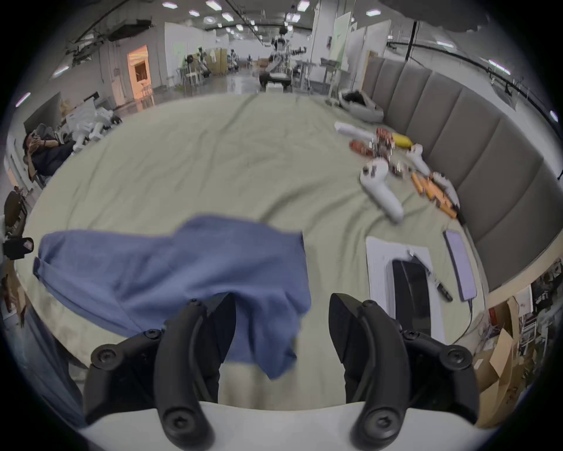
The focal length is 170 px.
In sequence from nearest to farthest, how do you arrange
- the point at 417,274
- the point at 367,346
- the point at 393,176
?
1. the point at 367,346
2. the point at 417,274
3. the point at 393,176

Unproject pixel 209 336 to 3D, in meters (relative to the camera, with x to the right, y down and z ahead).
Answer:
(-0.037, 0.057, 0.069)

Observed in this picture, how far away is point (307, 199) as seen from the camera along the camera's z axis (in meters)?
0.26

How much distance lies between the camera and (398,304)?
0.17 metres

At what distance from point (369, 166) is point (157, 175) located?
43.0 cm

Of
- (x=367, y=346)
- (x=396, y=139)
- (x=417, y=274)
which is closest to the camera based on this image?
(x=367, y=346)

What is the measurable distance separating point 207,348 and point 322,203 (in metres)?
0.24

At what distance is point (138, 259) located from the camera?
0.16 meters

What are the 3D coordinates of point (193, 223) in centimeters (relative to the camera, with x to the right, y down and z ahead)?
(-12.2, -0.4, 21.0)

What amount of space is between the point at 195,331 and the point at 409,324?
0.781ft

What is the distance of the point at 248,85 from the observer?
10.134ft

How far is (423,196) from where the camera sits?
0.32 metres

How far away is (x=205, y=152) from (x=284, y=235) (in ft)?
0.86

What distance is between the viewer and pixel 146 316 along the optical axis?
0.14m

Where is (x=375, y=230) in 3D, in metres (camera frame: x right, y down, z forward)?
(0.151, 0.007, 0.241)

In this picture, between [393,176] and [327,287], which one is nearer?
[327,287]

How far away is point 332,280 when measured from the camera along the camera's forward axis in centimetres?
19.0

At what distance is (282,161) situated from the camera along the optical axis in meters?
0.31

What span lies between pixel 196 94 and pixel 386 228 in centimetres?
450.1

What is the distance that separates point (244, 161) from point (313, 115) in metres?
0.38

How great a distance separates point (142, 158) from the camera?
0.30 m

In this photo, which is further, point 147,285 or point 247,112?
point 247,112

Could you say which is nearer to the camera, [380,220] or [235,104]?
[380,220]
